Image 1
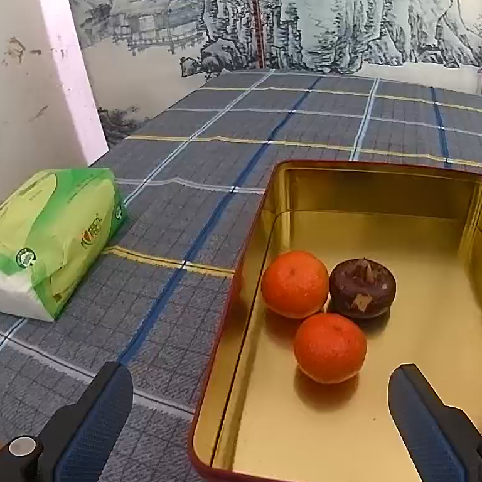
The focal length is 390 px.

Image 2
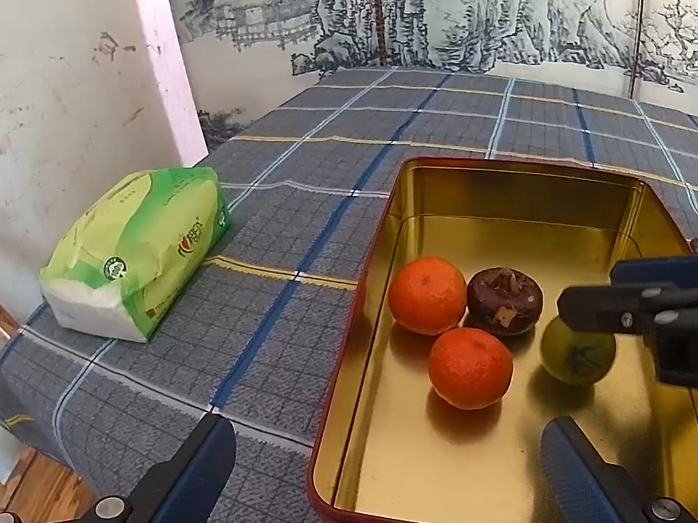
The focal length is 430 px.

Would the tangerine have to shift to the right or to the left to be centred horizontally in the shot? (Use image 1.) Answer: left
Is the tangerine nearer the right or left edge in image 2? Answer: right
